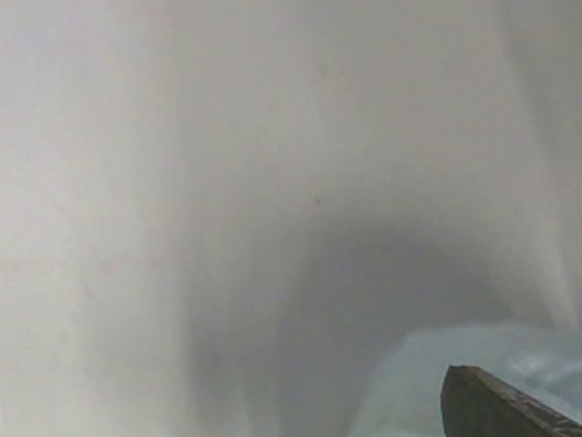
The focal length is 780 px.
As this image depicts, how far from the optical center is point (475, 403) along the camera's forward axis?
0.133 metres

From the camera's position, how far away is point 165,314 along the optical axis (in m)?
0.410

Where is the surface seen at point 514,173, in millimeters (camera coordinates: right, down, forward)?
(155, -30, 567)

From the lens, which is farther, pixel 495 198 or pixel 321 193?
pixel 495 198

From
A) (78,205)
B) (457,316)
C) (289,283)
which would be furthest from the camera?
(457,316)

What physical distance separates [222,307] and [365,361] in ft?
0.294

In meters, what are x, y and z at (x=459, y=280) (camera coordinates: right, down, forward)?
(0.106, 0.040, 0.503)

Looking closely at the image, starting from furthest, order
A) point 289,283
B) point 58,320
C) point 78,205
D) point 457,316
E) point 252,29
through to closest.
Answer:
point 252,29 → point 457,316 → point 289,283 → point 78,205 → point 58,320

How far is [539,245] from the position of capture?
21.49 inches

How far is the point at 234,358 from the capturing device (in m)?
0.414

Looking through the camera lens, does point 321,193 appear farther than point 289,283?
Yes

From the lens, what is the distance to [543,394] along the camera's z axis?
1.075 feet

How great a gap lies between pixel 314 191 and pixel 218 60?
4.13 inches

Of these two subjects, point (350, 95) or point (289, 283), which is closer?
point (289, 283)

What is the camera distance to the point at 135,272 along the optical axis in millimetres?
413

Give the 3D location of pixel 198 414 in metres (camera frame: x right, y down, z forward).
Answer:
(-0.048, 0.101, 0.391)

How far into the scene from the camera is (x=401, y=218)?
507 millimetres

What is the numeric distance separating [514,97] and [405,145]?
120mm

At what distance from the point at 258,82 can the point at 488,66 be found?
0.647ft

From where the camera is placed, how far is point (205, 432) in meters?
0.388

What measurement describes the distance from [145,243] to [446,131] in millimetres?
242

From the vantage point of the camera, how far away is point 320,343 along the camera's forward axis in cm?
44.0

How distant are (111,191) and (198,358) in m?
0.106
